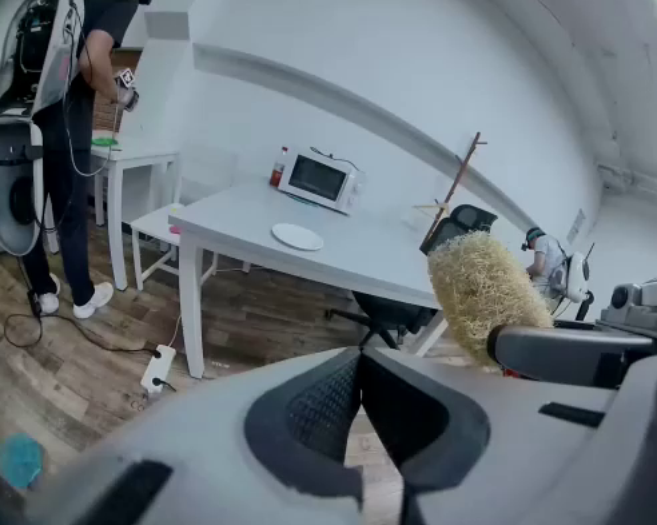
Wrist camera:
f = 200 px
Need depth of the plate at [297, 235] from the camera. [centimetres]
The depth is 58.1 centimetres.
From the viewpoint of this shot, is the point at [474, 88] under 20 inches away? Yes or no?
No
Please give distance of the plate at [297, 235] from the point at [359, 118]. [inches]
They're about 48.6 inches apart.
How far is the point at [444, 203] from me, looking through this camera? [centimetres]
Looks like 137.5 centimetres.
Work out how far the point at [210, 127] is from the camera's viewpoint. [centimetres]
About 124.0 centimetres from the camera.
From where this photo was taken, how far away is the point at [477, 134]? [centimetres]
That's 112.1 centimetres.
